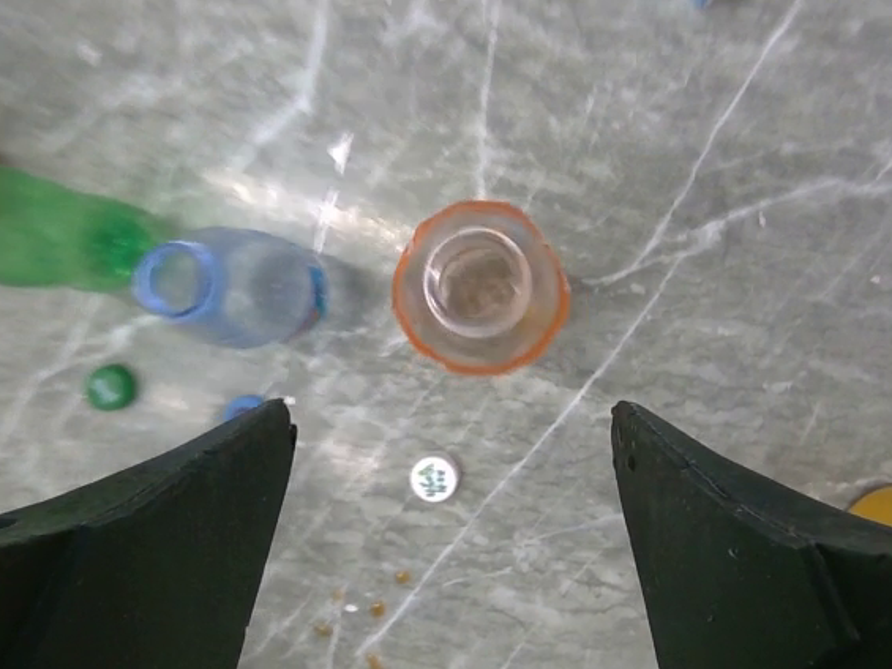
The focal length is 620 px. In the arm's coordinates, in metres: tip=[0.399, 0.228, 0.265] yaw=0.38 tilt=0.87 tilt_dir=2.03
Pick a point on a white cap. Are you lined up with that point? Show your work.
White cap: at (433, 474)
Spot straight below the gripper: (502, 366)
Error right in the image ≈ -0.043 m
Error up in the image ≈ -0.067 m
Image right, in the arm's axes = (cos(yaw), sin(yaw)) = (cos(0.38), sin(0.38)) = (0.929, 0.371)
Image up, in the arm's axes = (-sin(yaw), cos(yaw)) = (-0.371, 0.929)
Move = error right * image right + error up * image up = -0.043 * (0.929, 0.371) + (-0.067) * (-0.371, 0.929) = (-0.015, -0.078) m
Target = tip + move = (0.399, 0.228) + (-0.015, -0.078) = (0.384, 0.150) m
Length of the move = sqrt((-0.015)^2 + (-0.078)^2) = 0.079 m
Lined up (within 0.02 m)? 0.079 >= 0.02, so no
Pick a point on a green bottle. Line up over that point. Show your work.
Green bottle: at (26, 229)
Spot straight below the gripper: (502, 366)
Error right in the image ≈ -0.224 m
Error up in the image ≈ 0.072 m
Image right, in the arm's axes = (cos(yaw), sin(yaw)) = (cos(0.38), sin(0.38)) = (0.929, 0.371)
Image up, in the arm's axes = (-sin(yaw), cos(yaw)) = (-0.371, 0.929)
Move = error right * image right + error up * image up = -0.224 * (0.929, 0.371) + 0.072 * (-0.371, 0.929) = (-0.235, -0.016) m
Target = tip + move = (0.399, 0.228) + (-0.235, -0.016) = (0.164, 0.212) m
Length of the move = sqrt((-0.235)^2 + (-0.016)^2) = 0.236 m
Lined up before the move (within 0.02 m)? 0.236 >= 0.02, so no
